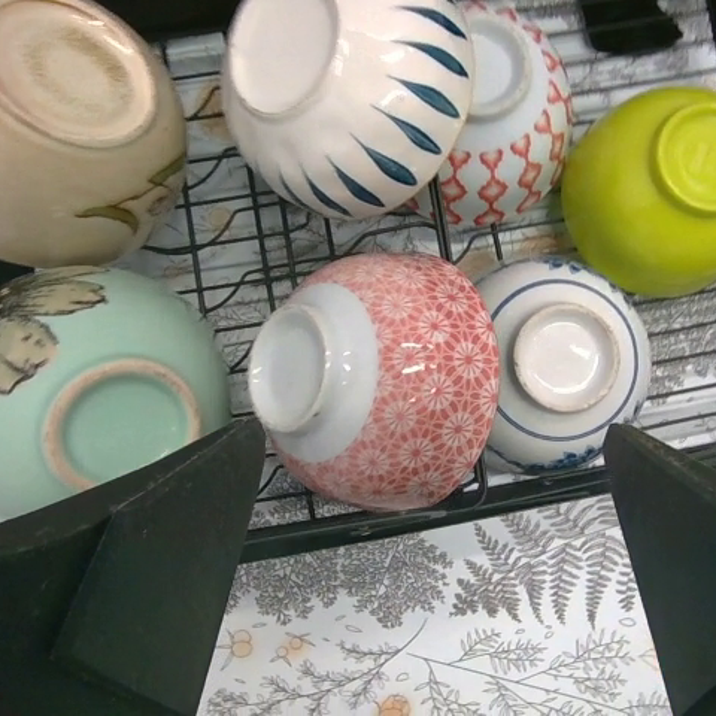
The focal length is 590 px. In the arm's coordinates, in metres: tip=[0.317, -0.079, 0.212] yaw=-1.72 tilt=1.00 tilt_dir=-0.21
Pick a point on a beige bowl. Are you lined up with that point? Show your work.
Beige bowl: pixel (78, 108)
Spot straight below the gripper: (420, 434)
Gap right in the image ≈ -0.128 m
Gap up in the image ≈ 0.118 m
Image right, in the arm's axes = (cos(yaw), sin(yaw)) = (cos(-1.72), sin(-1.72)) = (-0.149, -0.989)
Image up, in the arm's axes = (-sin(yaw), cos(yaw)) = (0.989, -0.149)
Move = gap right × image right + gap up × image up = -0.128 × (-0.149, -0.989) + 0.118 × (0.989, -0.149) = (0.136, 0.109) m
Goal = tip + move = (0.317, -0.079) + (0.136, 0.109) = (0.453, 0.030) m
Distance to move = √(0.136² + 0.109²) = 0.174 m
Lined up (within 0.02 m)? 0.174 ≥ 0.02, so no
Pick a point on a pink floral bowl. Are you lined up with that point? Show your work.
Pink floral bowl: pixel (376, 366)
Spot straight below the gripper: (420, 434)
Gap right in the image ≈ -0.017 m
Gap up in the image ≈ 0.024 m
Image right, in the arm's axes = (cos(yaw), sin(yaw)) = (cos(-1.72), sin(-1.72)) = (-0.149, -0.989)
Image up, in the arm's axes = (-sin(yaw), cos(yaw)) = (0.989, -0.149)
Move = gap right × image right + gap up × image up = -0.017 × (-0.149, -0.989) + 0.024 × (0.989, -0.149) = (0.026, 0.013) m
Goal = tip + move = (0.317, -0.079) + (0.026, 0.013) = (0.343, -0.066) m
Distance to move = √(0.026² + 0.013²) = 0.029 m
Lined up (within 0.02 m)? 0.029 ≥ 0.02, so no
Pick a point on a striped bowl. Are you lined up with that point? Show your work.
Striped bowl: pixel (346, 93)
Spot straight below the gripper: (420, 434)
Gap right in the image ≈ -0.028 m
Gap up in the image ≈ 0.120 m
Image right, in the arm's axes = (cos(yaw), sin(yaw)) = (cos(-1.72), sin(-1.72)) = (-0.149, -0.989)
Image up, in the arm's axes = (-sin(yaw), cos(yaw)) = (0.989, -0.149)
Move = gap right × image right + gap up × image up = -0.028 × (-0.149, -0.989) + 0.120 × (0.989, -0.149) = (0.123, 0.010) m
Goal = tip + move = (0.317, -0.079) + (0.123, 0.010) = (0.440, -0.069) m
Distance to move = √(0.123² + 0.010²) = 0.123 m
Lined up (within 0.02 m)? 0.123 ≥ 0.02, so no
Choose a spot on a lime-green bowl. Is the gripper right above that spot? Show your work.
Lime-green bowl: pixel (670, 182)
Spot straight below the gripper: (420, 434)
Gap right in the image ≈ 0.113 m
Gap up in the image ≈ 0.114 m
Image right, in the arm's axes = (cos(yaw), sin(yaw)) = (cos(-1.72), sin(-1.72)) = (-0.149, -0.989)
Image up, in the arm's axes = (-sin(yaw), cos(yaw)) = (0.989, -0.149)
Move = gap right × image right + gap up × image up = 0.113 × (-0.149, -0.989) + 0.114 × (0.989, -0.149) = (0.096, -0.129) m
Goal = tip + move = (0.317, -0.079) + (0.096, -0.129) = (0.413, -0.208) m
Distance to move = √(0.096² + (-0.129)²) = 0.161 m
Lined up (within 0.02 m)? 0.161 ≥ 0.02, so no
